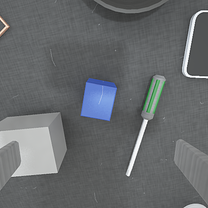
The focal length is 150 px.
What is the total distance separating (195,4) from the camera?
0.542 ft

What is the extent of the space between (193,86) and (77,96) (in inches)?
5.61

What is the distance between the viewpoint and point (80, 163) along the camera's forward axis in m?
0.216

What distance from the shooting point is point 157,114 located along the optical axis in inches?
7.79

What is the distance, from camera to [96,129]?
7.97 inches

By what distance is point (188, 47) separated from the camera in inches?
6.70

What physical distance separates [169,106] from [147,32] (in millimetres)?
92

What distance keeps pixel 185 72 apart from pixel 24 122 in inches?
7.50

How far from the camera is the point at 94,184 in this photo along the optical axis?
226 millimetres

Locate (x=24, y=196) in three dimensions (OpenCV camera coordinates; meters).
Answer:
(-0.118, 0.138, 0.230)

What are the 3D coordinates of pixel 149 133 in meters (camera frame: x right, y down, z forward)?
(0.061, 0.040, 0.205)

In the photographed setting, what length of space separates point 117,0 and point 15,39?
0.118m

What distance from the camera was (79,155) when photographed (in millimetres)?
212

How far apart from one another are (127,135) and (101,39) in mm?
124

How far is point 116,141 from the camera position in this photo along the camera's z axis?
207mm

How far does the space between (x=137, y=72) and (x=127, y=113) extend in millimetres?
53

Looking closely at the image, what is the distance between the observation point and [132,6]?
5.70 inches

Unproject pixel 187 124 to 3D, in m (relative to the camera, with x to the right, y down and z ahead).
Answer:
(0.108, 0.026, 0.202)
